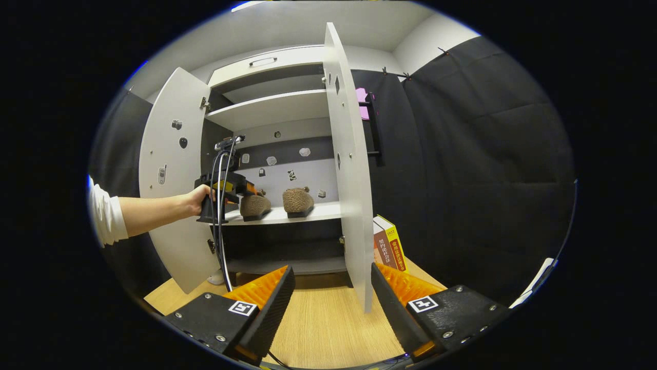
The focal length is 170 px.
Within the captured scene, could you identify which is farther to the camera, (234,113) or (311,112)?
(311,112)

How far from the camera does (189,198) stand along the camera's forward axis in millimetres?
261

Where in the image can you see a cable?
(221, 244)

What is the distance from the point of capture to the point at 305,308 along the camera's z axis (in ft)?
1.274

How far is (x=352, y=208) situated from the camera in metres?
0.265

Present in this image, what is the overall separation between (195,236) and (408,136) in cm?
113.6

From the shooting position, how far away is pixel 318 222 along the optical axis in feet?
2.356

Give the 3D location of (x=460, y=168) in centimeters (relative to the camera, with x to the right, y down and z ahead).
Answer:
(66.8, -12.2, 62.1)

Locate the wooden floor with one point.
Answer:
(323, 324)

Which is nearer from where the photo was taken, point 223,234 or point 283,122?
point 223,234

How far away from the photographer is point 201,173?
0.448 m

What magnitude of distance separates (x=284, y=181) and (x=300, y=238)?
306mm

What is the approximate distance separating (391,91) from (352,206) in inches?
40.53

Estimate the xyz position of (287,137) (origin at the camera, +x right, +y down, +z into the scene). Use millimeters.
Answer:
(-192, -276, 714)

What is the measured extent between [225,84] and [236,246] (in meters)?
0.799

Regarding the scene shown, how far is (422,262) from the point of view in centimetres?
84.4

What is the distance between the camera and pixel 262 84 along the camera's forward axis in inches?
20.53

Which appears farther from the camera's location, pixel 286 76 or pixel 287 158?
pixel 287 158

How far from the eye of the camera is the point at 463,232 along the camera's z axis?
602mm
